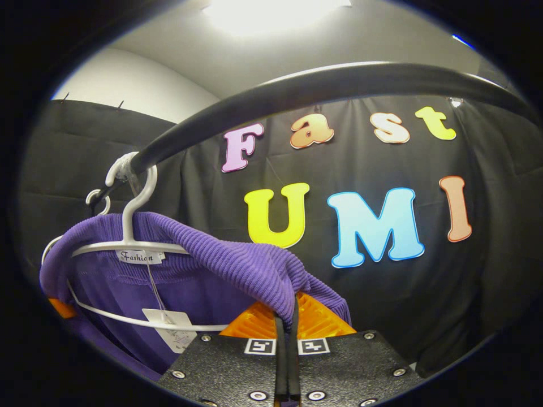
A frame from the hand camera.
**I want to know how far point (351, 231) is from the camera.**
0.613 m

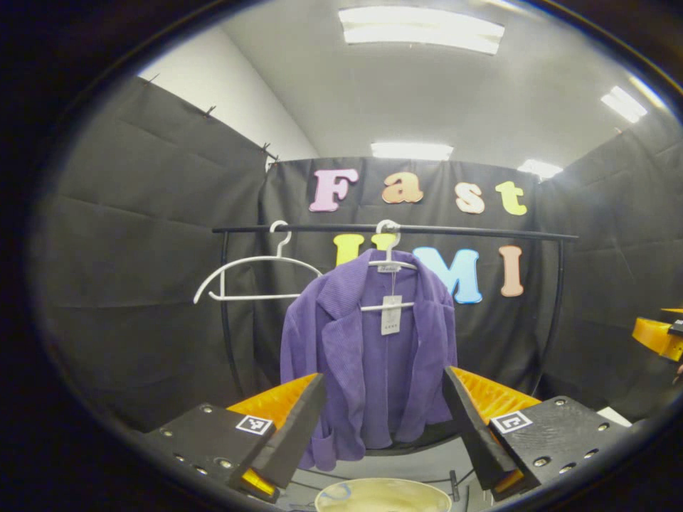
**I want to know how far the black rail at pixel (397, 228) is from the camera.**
0.476 m

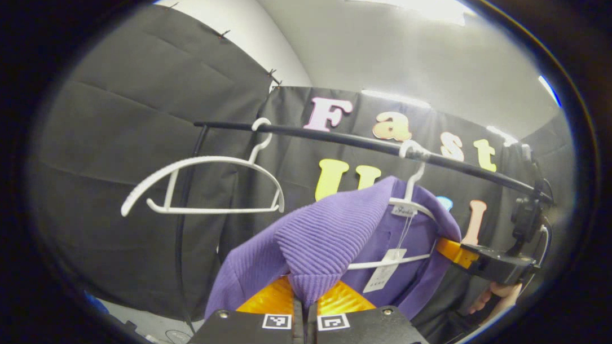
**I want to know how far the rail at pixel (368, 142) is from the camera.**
0.256 m

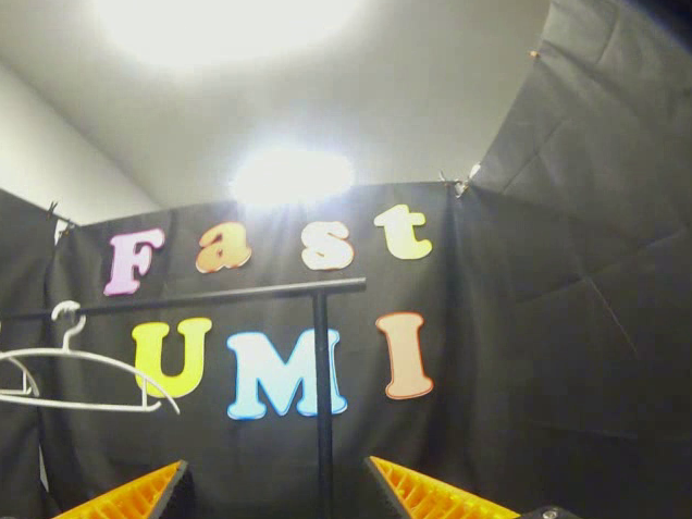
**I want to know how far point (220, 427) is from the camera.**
0.897 m

